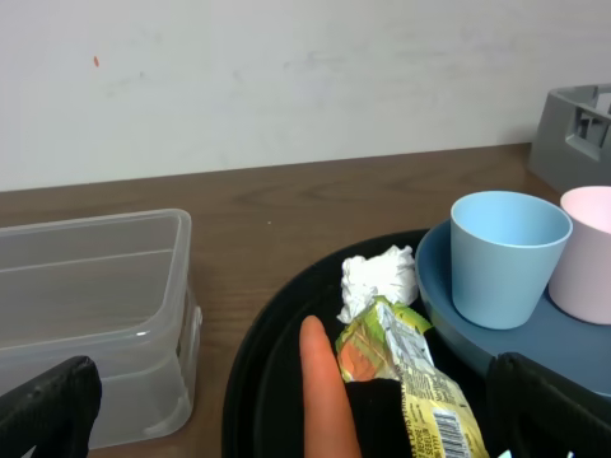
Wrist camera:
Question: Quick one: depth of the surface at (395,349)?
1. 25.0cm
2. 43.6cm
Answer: 1

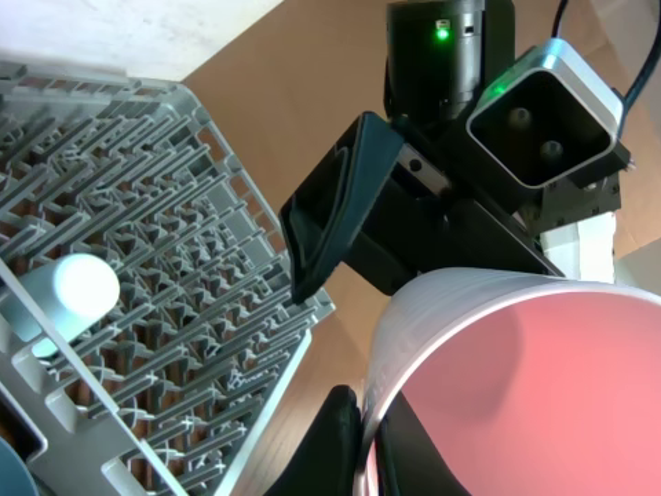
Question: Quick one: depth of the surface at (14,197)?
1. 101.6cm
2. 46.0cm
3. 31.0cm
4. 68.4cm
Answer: 2

